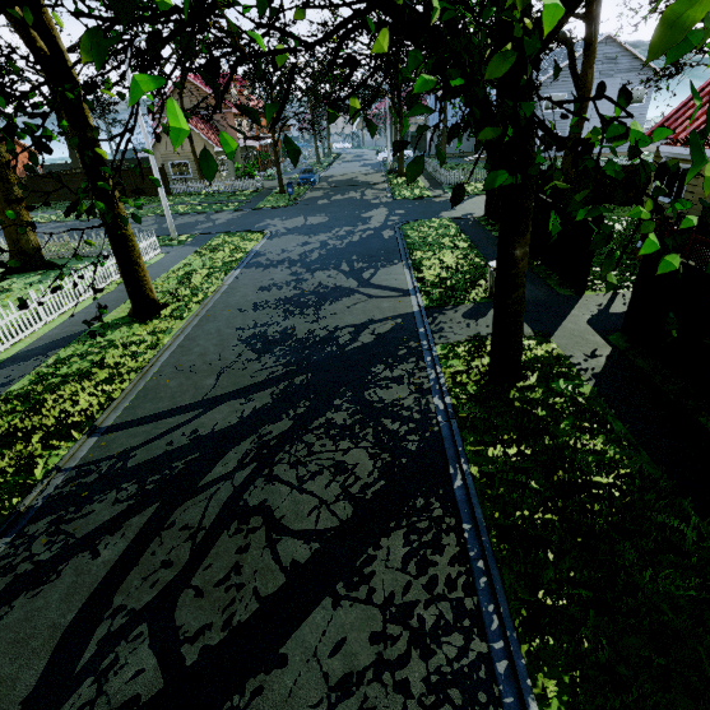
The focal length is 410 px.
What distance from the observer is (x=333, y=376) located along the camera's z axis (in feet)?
30.2

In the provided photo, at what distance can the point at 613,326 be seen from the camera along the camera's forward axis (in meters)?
10.1

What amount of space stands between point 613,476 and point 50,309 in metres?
15.5

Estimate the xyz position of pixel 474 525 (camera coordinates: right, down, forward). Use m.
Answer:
(1.68, 2.39, 5.63)

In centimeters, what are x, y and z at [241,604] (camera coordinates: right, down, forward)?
(-137, 303, 485)

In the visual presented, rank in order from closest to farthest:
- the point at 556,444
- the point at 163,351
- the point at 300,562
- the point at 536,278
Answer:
1. the point at 300,562
2. the point at 556,444
3. the point at 163,351
4. the point at 536,278

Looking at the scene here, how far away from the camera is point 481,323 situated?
10915mm

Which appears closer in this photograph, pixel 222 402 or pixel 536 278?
pixel 222 402

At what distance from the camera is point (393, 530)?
18.4ft

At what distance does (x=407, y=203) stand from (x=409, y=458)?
77.7ft

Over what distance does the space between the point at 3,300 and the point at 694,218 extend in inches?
745

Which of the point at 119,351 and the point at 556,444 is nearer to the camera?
the point at 556,444

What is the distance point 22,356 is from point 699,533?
14635 millimetres

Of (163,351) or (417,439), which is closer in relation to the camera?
(417,439)

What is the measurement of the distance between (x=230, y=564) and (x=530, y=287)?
11.4 m

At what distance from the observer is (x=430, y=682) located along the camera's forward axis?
13.3 ft

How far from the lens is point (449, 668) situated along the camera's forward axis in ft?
13.6

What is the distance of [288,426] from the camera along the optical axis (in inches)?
306

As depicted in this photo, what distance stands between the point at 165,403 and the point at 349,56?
25.5 feet

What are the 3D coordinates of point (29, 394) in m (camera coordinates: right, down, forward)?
(-7.36, 0.91, 9.23)

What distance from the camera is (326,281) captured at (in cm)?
1488

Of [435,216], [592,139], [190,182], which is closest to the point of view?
[592,139]

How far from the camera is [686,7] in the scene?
3.06ft
